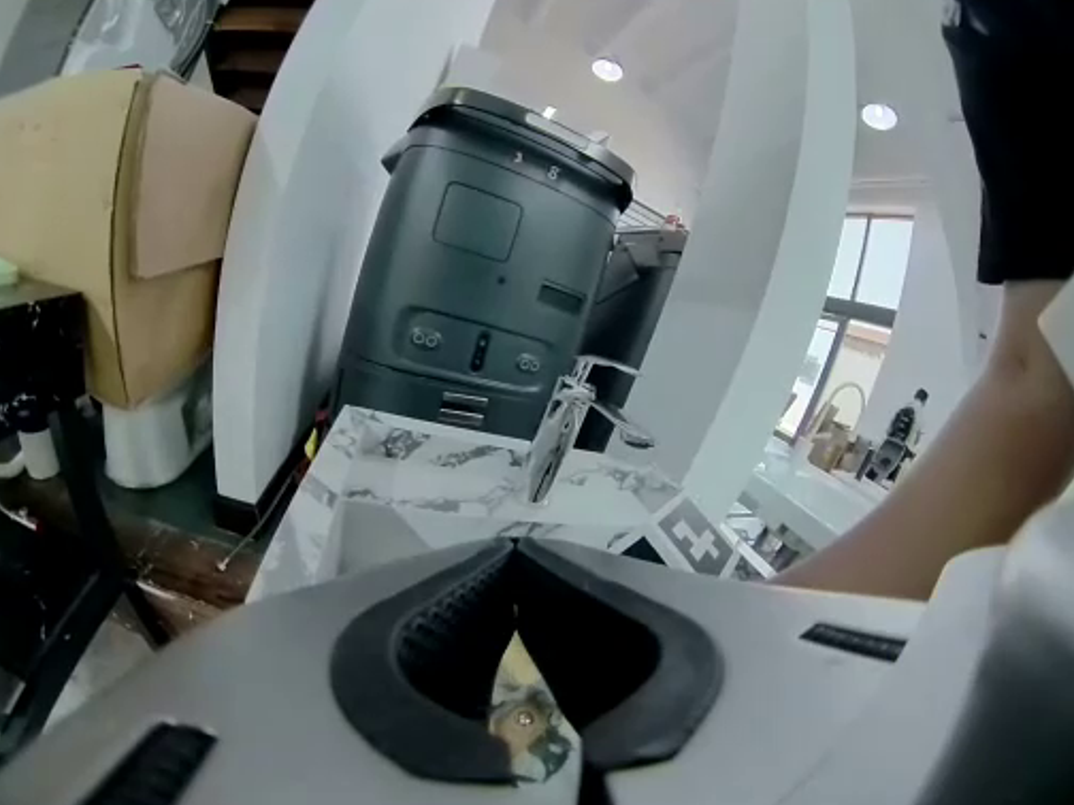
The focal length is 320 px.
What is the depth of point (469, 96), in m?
0.47
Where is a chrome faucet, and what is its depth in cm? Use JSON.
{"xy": [570, 401], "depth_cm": 31.9}
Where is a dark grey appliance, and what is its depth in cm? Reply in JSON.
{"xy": [491, 241], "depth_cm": 60.7}
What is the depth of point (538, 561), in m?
0.09
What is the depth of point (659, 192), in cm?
400.2
